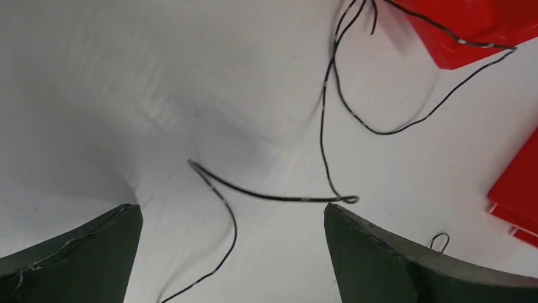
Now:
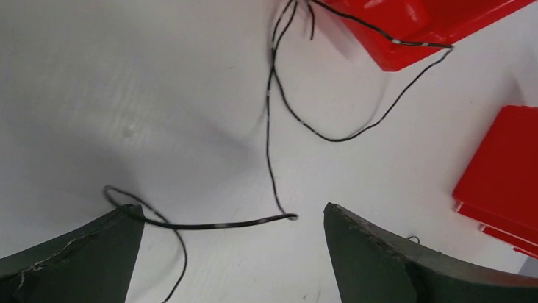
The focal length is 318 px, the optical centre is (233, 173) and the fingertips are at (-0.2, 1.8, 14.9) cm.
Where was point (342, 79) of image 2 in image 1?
[395, 75]
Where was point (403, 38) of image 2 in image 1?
[468, 38]
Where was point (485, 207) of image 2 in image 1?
[519, 210]
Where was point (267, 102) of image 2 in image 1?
[323, 92]
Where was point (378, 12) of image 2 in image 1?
[446, 11]
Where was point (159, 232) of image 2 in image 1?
[213, 206]
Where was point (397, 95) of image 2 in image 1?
[448, 92]
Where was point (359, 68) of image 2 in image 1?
[412, 65]
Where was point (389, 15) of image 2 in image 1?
[458, 14]
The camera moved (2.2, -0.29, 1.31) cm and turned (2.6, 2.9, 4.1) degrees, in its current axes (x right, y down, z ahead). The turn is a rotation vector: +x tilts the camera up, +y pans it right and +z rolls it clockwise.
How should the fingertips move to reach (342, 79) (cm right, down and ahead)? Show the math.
In image 1: (395, 75)
Lens distortion: small
Corrected for the turn = (395, 75) rotated by (-2.6, -2.9, -4.1) degrees = (367, 82)
Disparity in x = 367 - 342 = 25 px
Pixels from centre = 367 - 233 = 134 px
Depth = (focal length · move right - pixels from centre · move ahead) / disparity = (318 · 2.2 - 134 · 1.31) / 25 = (699.6 - 175.54) / 25 = 524.06 / 25 = 21.0 cm
Right of the camera = (x - centre x) · depth / focal length = (342 - 233) · 21.0 / 318 = 7.2 cm
Down from the camera = (y - centre y) · depth / focal length = (79 - 173) · 21.0 / 318 = -6.2 cm
Offset = (right, down, depth) - fingertips = (7.2, -6.2, 21.0) - (-0.2, 1.8, 14.9) = (7.4, -8.0, 6.1) cm
Between the fingers? no
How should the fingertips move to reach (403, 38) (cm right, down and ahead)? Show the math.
In image 1: (468, 38)
Lens distortion: small
Corrected for the turn = (468, 38) rotated by (-2.6, -2.9, -4.1) degrees = (431, 44)
Disparity in x = 431 - 403 = 28 px
Pixels from centre = 431 - 233 = 198 px
Depth = (focal length · move right - pixels from centre · move ahead) / disparity = (318 · 2.2 - 198 · 1.31) / 28 = (699.6 - 259.38) / 28 = 440.22 / 28 = 15.7 cm
Right of the camera ≈ 8.6 cm
Down from the camera ≈ -6.9 cm
Offset = (right, down, depth) - fingertips = (8.6, -6.9, 15.7) - (-0.2, 1.8, 14.9) = (8.8, -8.7, 0.8) cm
Between the fingers? no
